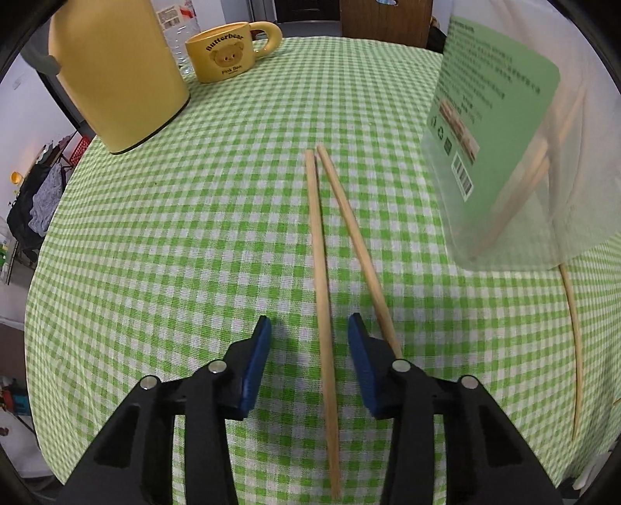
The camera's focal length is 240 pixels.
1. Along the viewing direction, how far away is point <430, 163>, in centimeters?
15.8
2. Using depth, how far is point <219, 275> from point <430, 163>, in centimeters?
17.6
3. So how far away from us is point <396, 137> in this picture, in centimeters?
18.1
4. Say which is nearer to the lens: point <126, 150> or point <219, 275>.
point <219, 275>
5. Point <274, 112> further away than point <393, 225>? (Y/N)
Y
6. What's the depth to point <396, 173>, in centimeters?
16.6
